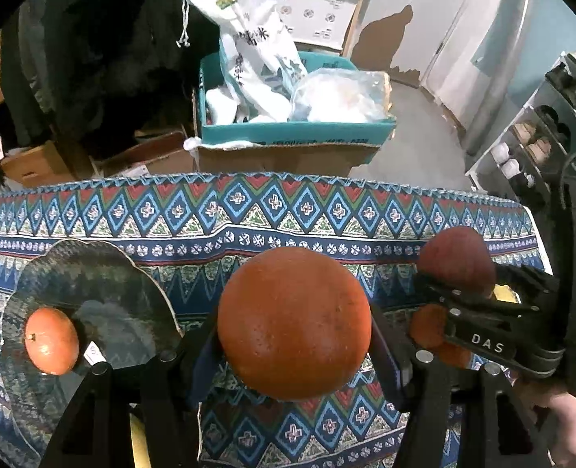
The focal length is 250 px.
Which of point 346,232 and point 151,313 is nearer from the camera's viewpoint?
point 151,313

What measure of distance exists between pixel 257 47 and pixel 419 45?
1505 millimetres

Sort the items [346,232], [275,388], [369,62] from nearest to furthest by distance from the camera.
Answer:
[275,388]
[346,232]
[369,62]

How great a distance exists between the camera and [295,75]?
392 mm

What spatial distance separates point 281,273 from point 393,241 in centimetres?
21.3

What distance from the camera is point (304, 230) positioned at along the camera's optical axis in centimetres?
24.0

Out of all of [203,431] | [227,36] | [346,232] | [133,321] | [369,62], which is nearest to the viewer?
[203,431]

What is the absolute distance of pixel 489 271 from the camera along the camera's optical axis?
5.97 inches

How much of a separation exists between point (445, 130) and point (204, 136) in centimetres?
143.4

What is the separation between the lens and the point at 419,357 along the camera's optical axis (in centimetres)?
6.8

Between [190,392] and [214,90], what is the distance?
49.0 cm

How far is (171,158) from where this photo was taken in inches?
20.88

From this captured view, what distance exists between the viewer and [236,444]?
0.13 m

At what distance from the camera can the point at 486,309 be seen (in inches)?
4.37

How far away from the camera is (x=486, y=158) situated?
846 millimetres

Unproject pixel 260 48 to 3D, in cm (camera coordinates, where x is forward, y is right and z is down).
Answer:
(30.7, -4.4, -28.8)

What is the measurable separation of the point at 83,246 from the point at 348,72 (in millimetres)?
443

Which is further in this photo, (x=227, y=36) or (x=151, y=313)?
(x=227, y=36)

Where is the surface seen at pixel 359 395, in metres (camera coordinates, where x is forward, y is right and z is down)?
(0.182, 0.063, 0.144)

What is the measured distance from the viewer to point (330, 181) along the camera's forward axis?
26.4cm

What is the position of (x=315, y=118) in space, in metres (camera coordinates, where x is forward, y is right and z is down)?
(0.391, 0.045, -0.197)

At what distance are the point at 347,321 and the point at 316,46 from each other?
25.56 inches
